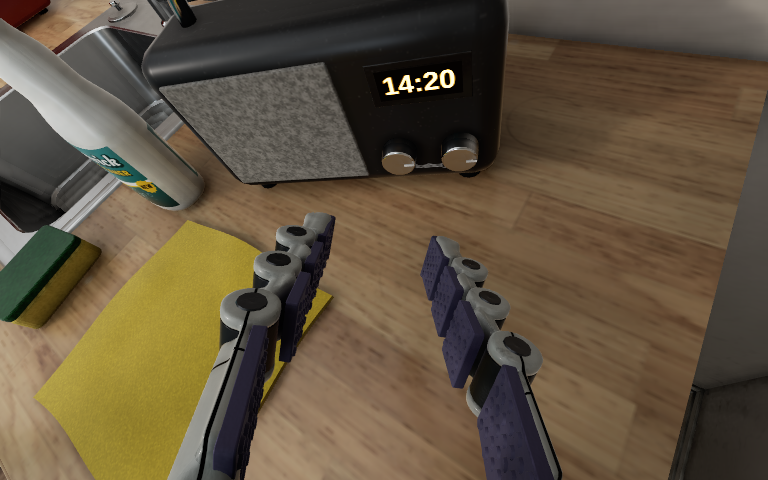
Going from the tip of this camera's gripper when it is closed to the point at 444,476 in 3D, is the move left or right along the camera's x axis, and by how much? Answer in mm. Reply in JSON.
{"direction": "right", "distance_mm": 39}

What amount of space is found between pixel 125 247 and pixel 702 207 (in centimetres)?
53.2

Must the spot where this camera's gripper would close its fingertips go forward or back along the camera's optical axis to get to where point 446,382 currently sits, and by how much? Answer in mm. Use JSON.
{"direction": "forward", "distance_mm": 86}

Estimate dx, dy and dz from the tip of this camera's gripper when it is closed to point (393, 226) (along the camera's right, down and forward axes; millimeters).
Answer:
(10, -23, 159)

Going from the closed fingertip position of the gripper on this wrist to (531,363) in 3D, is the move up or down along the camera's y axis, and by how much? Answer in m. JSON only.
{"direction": "down", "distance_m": 0.022}

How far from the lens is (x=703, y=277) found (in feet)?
0.759

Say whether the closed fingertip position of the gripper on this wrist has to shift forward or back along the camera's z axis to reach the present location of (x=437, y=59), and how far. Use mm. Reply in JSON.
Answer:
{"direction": "forward", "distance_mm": 56}

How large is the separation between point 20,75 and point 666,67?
54.9 cm

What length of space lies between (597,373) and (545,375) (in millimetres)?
31

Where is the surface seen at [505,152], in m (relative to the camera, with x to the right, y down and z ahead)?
(0.113, -0.082, 0.321)

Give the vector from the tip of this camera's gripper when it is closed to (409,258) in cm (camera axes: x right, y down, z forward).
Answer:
(2.3, 0.5, 14.0)

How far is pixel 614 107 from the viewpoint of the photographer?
31.8cm

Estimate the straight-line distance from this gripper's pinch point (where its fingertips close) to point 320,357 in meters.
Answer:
0.148

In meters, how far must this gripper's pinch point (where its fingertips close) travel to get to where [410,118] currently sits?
0.141

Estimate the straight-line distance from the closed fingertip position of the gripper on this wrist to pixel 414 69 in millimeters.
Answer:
134

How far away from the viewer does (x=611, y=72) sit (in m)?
0.340

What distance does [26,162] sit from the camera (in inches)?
28.11

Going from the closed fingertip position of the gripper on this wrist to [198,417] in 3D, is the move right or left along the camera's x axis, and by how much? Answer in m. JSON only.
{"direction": "left", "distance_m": 0.034}

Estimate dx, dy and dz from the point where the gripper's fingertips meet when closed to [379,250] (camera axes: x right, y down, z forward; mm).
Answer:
(-2, -2, 150)

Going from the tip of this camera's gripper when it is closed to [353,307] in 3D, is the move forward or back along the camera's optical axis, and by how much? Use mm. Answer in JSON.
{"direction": "forward", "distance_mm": 129}
